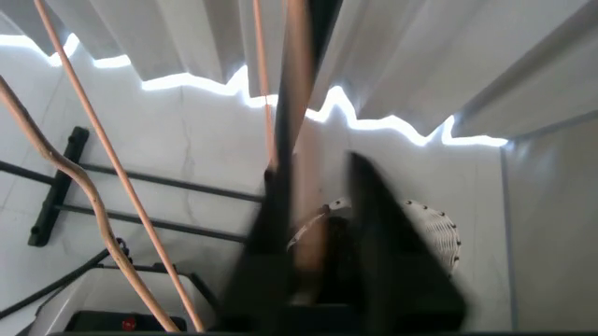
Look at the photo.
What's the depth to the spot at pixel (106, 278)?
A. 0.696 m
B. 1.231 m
A

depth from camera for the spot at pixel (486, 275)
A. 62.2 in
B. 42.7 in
B

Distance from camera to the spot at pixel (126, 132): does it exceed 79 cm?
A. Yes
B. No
A

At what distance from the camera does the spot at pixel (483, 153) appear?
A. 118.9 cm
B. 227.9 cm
A

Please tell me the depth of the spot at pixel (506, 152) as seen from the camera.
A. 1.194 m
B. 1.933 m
A

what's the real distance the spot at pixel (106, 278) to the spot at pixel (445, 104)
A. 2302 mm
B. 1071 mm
B

